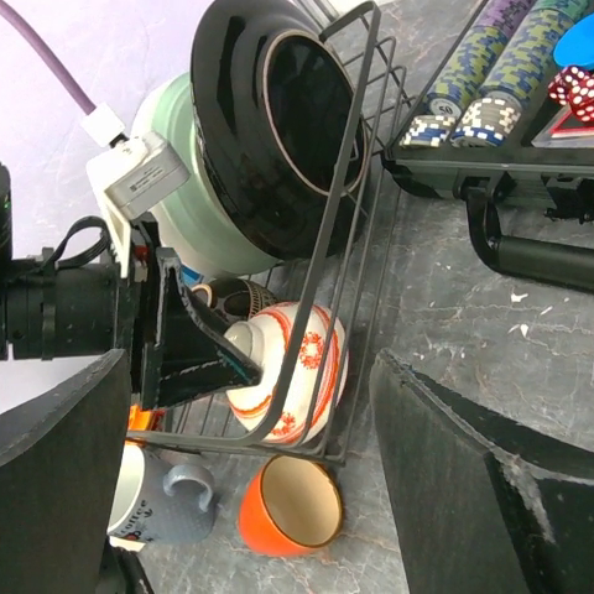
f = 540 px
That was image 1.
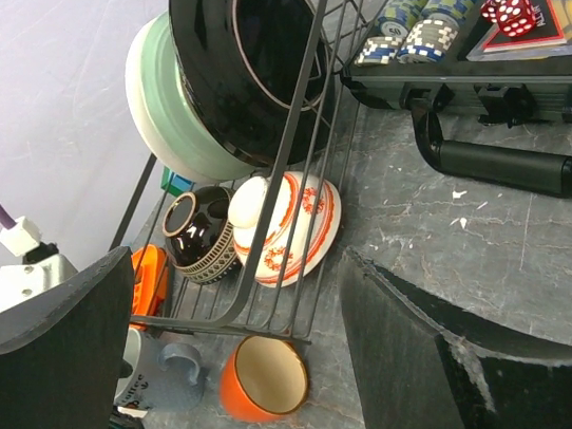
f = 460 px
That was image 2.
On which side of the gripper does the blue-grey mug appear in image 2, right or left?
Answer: Left
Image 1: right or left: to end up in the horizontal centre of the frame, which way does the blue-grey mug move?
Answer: Right
